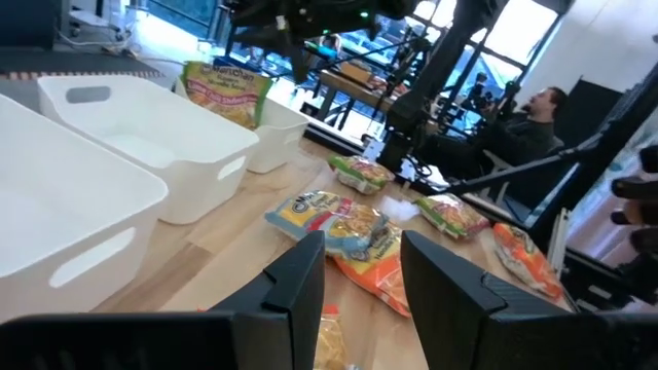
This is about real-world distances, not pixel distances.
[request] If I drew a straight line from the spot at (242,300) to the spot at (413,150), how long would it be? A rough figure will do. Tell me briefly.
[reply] 29 inches or so.
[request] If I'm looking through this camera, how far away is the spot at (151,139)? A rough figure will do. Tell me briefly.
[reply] About 18 inches from the camera.
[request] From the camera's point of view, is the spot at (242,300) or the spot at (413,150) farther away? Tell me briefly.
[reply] The spot at (413,150), I'd say.
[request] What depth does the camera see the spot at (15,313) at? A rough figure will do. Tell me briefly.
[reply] Roughly 7 inches from the viewpoint.
